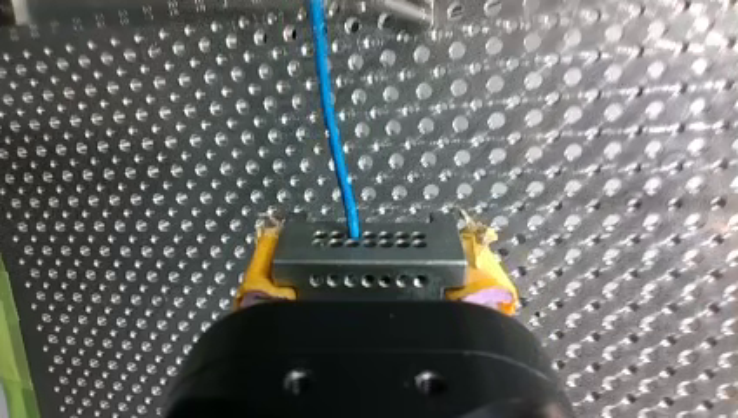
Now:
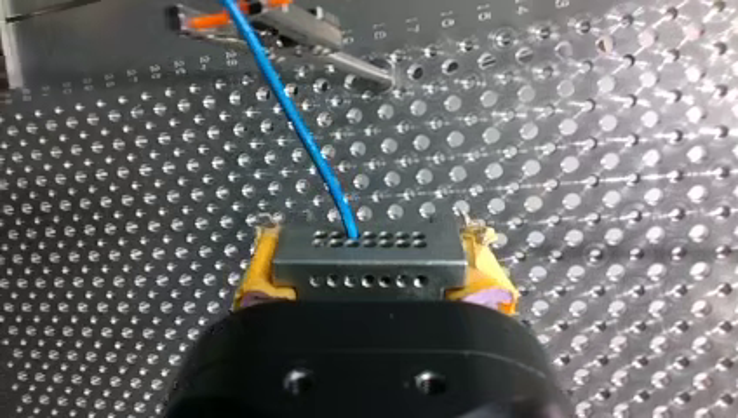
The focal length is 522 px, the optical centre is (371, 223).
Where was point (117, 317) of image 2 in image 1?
[140, 262]
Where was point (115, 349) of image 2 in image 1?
[140, 293]
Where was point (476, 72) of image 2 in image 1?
[519, 12]
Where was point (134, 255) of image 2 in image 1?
[156, 200]
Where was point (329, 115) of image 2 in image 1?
[361, 58]
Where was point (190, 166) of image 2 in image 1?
[212, 109]
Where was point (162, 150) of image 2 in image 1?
[182, 92]
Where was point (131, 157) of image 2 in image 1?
[149, 99]
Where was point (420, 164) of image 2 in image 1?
[456, 111]
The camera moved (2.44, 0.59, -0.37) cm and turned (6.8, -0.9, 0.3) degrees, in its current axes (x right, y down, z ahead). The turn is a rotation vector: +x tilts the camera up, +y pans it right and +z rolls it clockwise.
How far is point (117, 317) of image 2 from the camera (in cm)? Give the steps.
In image 1: (140, 262)
Lens distortion: small
Corrected for the turn = (140, 262) rotated by (-6.8, 0.9, -0.3) degrees = (146, 326)
Parallax in x = 146 - 117 = 29 px
Pixels from centre = 146 - 371 = -225 px
Depth = (focal length * move right - pixels from centre * move ahead) / parallax = (522 * 2.44 - (-225) * (-0.37)) / 29 = (1273.68 - 83.25) / 29 = 1190.43 / 29 = 41.0 cm
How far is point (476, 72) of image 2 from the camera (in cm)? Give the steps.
In image 1: (519, 12)
Lens distortion: small
Corrected for the turn = (519, 12) rotated by (-6.8, 0.9, -0.3) degrees = (521, 80)
Parallax in x = 521 - 476 = 45 px
Pixels from centre = 521 - 371 = 150 px
Depth = (focal length * move right - pixels from centre * move ahead) / parallax = (522 * 2.44 - 150 * (-0.37)) / 45 = (1273.68 - (-55.5)) / 45 = 1329.18 / 45 = 29.5 cm
